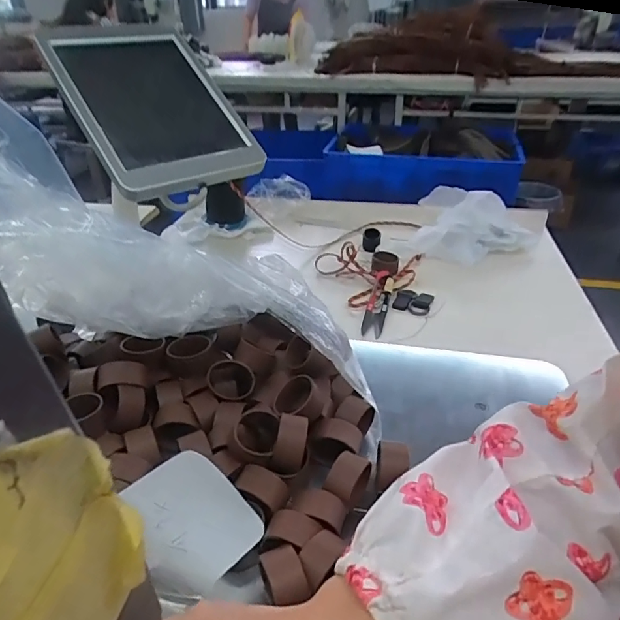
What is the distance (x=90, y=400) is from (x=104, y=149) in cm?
21.7

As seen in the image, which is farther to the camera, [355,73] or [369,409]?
[355,73]

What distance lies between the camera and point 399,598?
19.0 cm

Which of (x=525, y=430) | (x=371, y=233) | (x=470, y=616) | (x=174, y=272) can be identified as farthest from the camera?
(x=371, y=233)

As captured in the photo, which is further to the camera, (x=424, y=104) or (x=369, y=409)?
(x=424, y=104)

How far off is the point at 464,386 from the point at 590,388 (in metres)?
0.15

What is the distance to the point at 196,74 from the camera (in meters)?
0.50

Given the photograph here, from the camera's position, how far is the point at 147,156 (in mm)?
428

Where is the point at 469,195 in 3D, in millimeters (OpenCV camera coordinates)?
(209, -150, 623)

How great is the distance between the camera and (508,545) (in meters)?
0.20

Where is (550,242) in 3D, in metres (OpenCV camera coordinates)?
(0.313, -0.088, 0.620)

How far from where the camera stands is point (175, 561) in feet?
0.82

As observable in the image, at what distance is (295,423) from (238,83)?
252.3 centimetres

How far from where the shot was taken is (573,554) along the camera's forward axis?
0.22 m

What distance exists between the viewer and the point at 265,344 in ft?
1.34

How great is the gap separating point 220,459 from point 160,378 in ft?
0.31

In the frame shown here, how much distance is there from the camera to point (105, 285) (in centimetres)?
30.8

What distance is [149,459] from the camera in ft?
1.00

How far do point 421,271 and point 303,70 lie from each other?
2.09 metres

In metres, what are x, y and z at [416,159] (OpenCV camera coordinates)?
(0.426, -0.604, 1.912)

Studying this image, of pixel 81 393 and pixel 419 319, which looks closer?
pixel 81 393

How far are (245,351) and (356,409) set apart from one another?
9.5 cm

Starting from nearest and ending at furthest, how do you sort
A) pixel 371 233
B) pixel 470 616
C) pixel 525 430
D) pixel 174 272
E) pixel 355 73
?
pixel 470 616 → pixel 525 430 → pixel 174 272 → pixel 371 233 → pixel 355 73
